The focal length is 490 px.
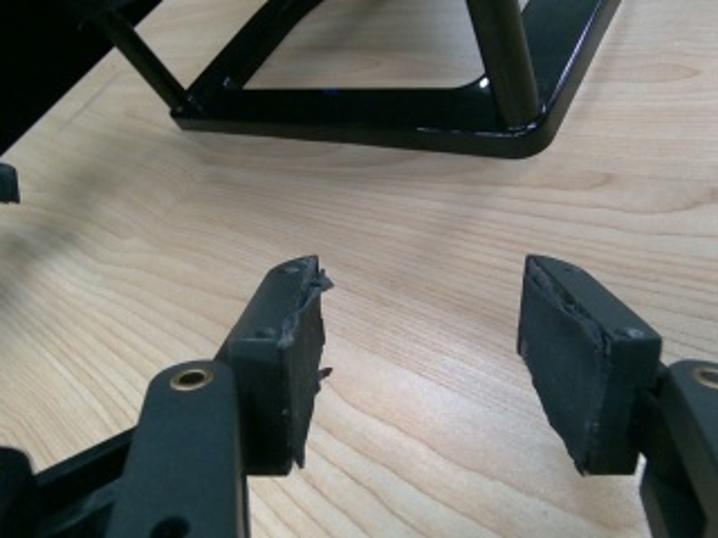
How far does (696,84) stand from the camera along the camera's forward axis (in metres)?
0.178

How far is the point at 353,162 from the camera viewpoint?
244 millimetres

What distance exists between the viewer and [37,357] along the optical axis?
0.891 ft

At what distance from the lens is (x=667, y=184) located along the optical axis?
160 millimetres

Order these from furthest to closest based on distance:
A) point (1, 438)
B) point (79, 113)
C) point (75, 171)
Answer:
point (79, 113), point (75, 171), point (1, 438)

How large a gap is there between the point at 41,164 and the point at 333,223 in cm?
34.8

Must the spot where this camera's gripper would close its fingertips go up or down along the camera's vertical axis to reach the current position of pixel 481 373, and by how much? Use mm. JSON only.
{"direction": "down", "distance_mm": 27}

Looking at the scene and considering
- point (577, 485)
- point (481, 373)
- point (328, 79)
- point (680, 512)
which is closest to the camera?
point (680, 512)

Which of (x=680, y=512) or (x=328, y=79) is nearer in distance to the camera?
(x=680, y=512)

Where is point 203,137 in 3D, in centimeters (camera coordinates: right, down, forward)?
(-10.3, -8.8, 33.0)

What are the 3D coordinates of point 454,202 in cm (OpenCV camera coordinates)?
(3.9, -2.7, 19.9)

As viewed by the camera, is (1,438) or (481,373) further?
(1,438)

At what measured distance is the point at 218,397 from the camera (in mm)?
65

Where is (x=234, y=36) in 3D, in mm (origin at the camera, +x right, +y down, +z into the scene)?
(-94, -177, 374)

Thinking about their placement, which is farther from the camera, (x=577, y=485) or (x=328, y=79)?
(x=328, y=79)

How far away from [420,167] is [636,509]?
15.3 centimetres

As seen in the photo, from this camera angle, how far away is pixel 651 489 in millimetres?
67

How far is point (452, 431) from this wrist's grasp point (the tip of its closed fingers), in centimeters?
5.8

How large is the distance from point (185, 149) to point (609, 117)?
0.260 meters

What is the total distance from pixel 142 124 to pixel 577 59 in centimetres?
32.3

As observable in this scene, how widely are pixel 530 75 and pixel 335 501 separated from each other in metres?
0.162

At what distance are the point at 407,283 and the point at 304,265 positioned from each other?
0.091 meters

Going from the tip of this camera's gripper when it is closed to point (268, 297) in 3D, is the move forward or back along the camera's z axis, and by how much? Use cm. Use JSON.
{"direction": "back", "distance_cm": 2.5}

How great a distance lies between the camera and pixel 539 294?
92 mm

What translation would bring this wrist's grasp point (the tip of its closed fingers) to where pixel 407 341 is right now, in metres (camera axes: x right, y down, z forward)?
(0.003, 0.019, 0.061)

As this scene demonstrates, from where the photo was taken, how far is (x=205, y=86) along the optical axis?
0.345 meters

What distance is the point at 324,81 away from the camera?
0.987ft
